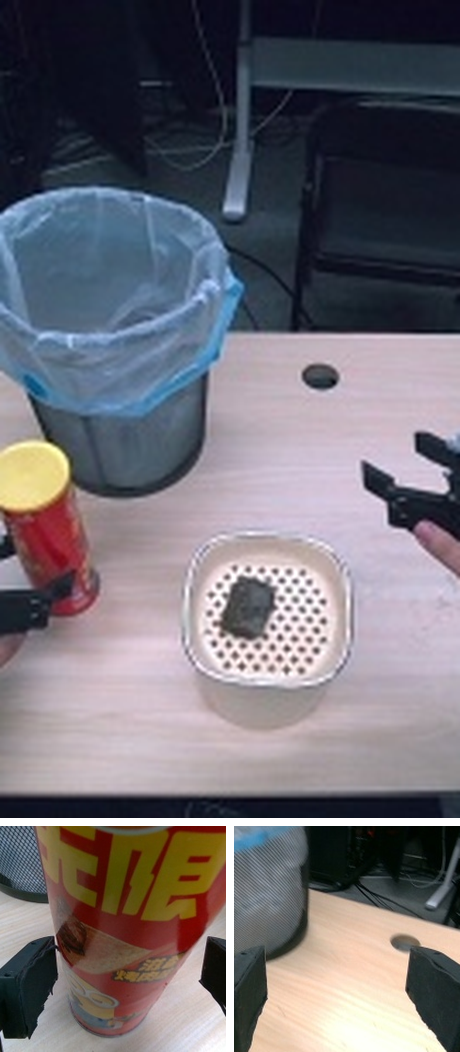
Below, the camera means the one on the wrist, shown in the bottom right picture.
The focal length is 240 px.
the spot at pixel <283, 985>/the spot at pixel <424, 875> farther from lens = spot at pixel <424, 875>
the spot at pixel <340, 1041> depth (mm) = 275
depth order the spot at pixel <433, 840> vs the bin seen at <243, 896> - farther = spot at pixel <433, 840>
